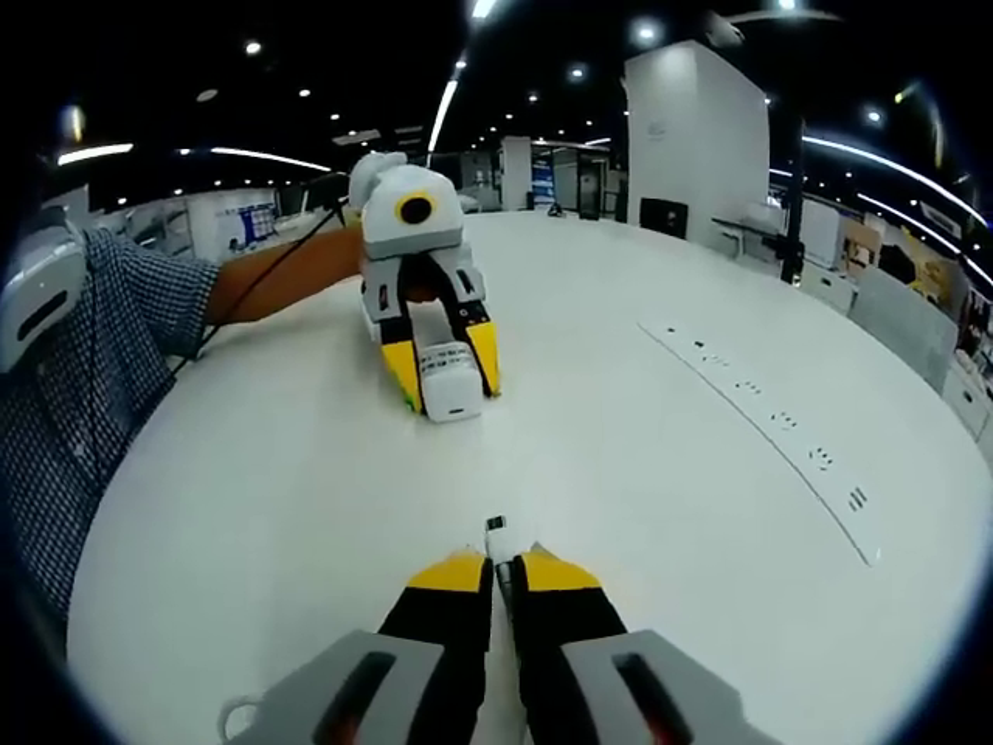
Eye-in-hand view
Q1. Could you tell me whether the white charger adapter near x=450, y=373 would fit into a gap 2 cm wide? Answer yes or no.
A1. no

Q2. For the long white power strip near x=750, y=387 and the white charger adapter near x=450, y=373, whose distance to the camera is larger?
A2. the long white power strip

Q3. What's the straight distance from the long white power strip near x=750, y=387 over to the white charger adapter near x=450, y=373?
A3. 9.6 in

